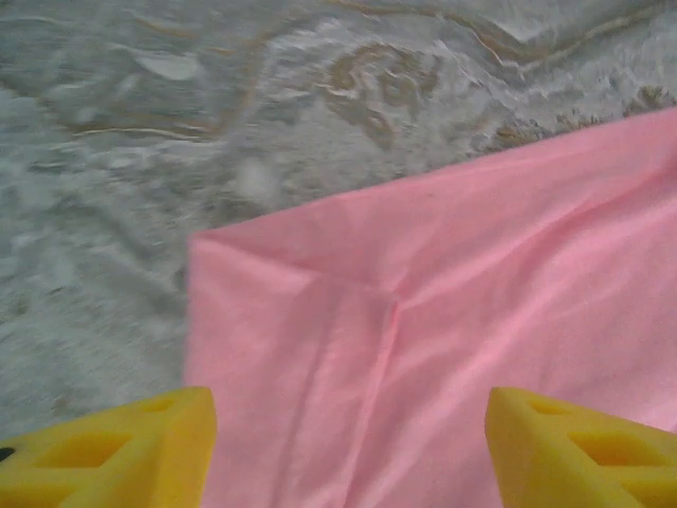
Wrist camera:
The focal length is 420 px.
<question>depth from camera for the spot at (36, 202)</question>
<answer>Approx. 17.8 centimeters</answer>
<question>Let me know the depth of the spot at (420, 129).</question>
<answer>Approx. 17.9 centimeters</answer>
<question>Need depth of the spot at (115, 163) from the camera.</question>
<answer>Approx. 18.0 centimeters</answer>
